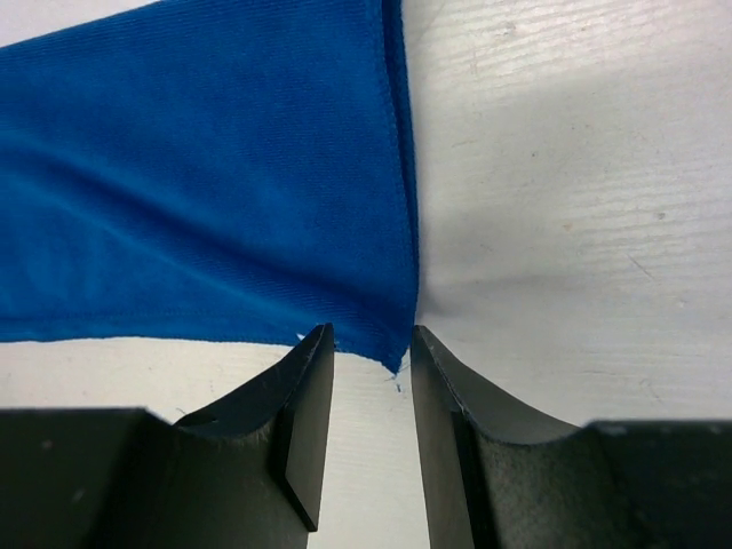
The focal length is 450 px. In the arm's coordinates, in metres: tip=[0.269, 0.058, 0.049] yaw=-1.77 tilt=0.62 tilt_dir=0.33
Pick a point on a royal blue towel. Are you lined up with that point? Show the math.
Royal blue towel: at (207, 159)
Spot straight below the gripper: (402, 297)
Error right in the image ≈ -0.085 m
Error up in the image ≈ 0.051 m
Image right, in the arm's axes = (cos(yaw), sin(yaw)) = (cos(-1.77), sin(-1.77)) = (-0.198, -0.980)
Image up, in the arm's axes = (-sin(yaw), cos(yaw)) = (0.980, -0.198)
Move = error right × image right + error up × image up = -0.085 × (-0.198, -0.980) + 0.051 × (0.980, -0.198) = (0.067, 0.073) m
Target = tip + move = (0.269, 0.058) + (0.067, 0.073) = (0.336, 0.131) m
Length of the move = √(0.067² + 0.073²) = 0.099 m
Lined up (within 0.02 m)? 0.099 ≥ 0.02, so no
